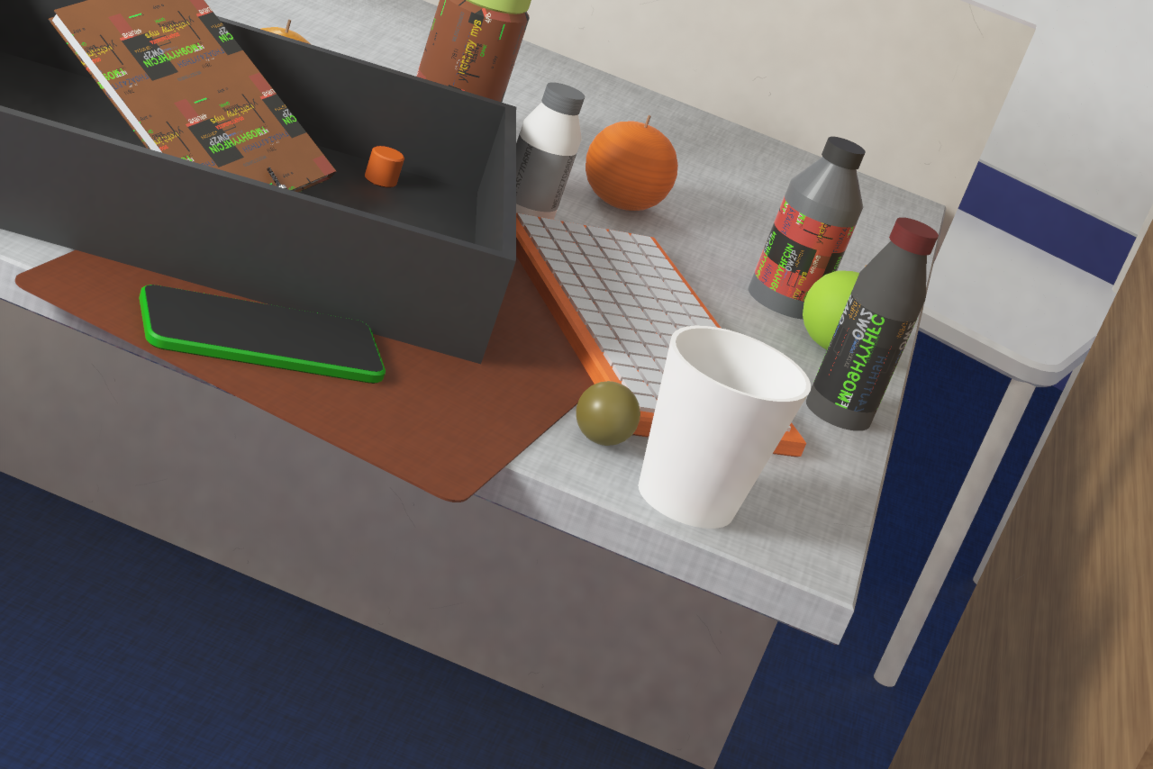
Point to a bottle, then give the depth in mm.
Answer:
(548, 150), 1532 mm

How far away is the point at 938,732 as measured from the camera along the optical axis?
1.967 m

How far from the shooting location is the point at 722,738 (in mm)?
2222

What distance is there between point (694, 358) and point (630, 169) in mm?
408

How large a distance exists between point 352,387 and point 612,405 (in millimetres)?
158

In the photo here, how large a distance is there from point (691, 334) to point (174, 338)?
0.999 ft

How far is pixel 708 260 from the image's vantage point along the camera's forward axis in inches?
63.83

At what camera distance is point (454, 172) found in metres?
1.569

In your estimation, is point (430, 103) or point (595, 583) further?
point (595, 583)

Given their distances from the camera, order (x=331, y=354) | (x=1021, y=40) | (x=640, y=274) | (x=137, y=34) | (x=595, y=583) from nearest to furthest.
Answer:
(x=331, y=354), (x=137, y=34), (x=640, y=274), (x=1021, y=40), (x=595, y=583)

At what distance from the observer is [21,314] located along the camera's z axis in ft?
7.321

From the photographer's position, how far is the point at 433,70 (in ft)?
5.304

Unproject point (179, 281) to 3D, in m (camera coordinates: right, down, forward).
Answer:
(-0.248, -0.064, 1.285)

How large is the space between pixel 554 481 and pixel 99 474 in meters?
1.187

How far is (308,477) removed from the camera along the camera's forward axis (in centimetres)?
222.3

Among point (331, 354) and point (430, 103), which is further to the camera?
point (430, 103)

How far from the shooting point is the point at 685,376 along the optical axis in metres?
1.182

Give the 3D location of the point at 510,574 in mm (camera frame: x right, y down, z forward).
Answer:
(-71, 204, 2209)

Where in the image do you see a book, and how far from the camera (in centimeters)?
[190,88], 140.1 centimeters
